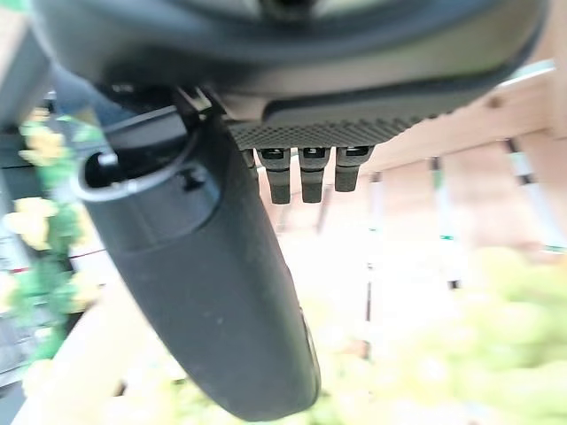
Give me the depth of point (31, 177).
221 mm
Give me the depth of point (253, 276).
68 mm
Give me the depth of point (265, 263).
70 mm
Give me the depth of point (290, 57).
45 mm
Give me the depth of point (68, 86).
47 mm
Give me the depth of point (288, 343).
82 mm
